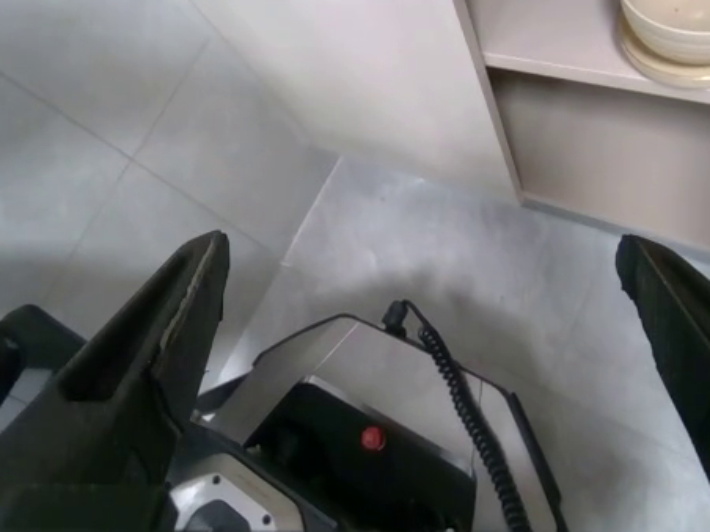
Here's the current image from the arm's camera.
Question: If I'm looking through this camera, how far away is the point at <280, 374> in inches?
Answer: 27.5

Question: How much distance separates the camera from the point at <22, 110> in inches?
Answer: 25.2

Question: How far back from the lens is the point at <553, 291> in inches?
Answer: 32.0

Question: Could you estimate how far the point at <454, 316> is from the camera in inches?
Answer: 34.4

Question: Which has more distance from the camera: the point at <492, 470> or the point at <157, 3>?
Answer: point at <157, 3>

